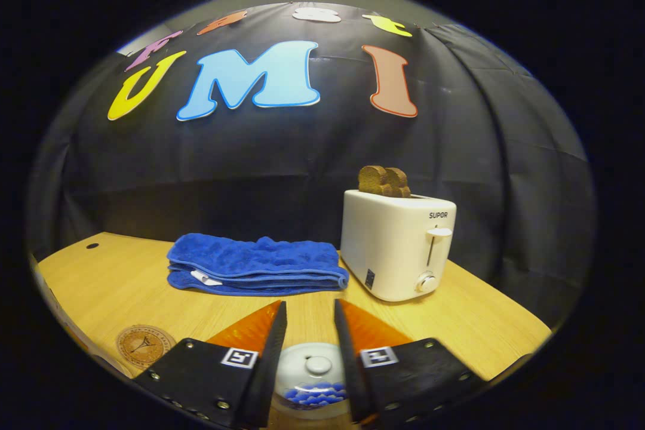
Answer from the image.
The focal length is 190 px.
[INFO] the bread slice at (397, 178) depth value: 11.1 in.
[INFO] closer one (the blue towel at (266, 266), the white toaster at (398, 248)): The white toaster.
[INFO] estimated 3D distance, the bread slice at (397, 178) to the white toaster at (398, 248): 5.5 in.
